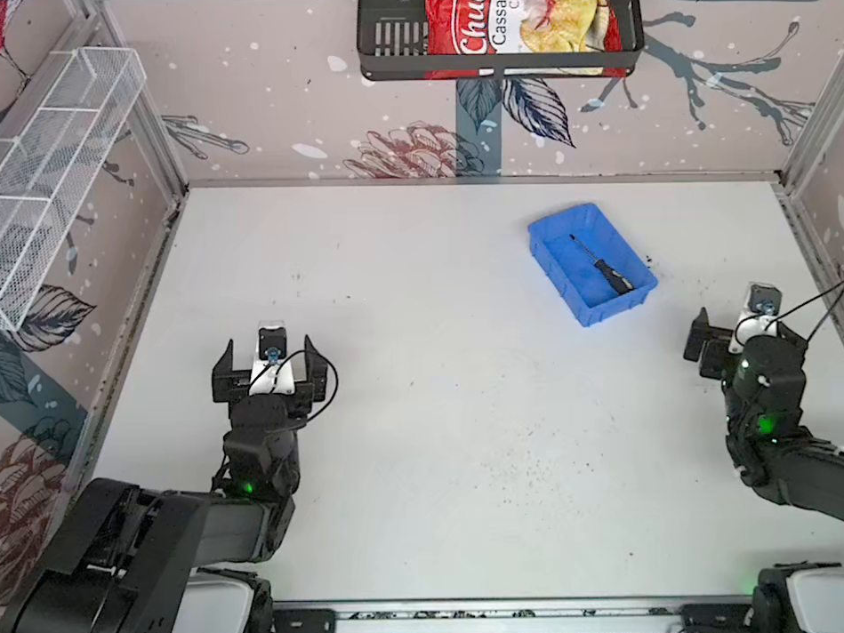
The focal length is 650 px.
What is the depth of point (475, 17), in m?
0.89
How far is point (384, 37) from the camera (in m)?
0.95
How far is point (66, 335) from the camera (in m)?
0.94
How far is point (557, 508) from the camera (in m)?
0.85
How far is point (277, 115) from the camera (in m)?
1.16
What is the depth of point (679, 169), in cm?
127.0
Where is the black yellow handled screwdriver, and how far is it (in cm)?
(620, 284), 105.3 cm
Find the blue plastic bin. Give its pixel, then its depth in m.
(567, 244), 1.126 m
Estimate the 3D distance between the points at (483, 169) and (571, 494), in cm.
62.8
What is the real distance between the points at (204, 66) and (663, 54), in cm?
77.2
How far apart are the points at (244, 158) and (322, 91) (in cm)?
22.5
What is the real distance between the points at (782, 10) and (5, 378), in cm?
122.0
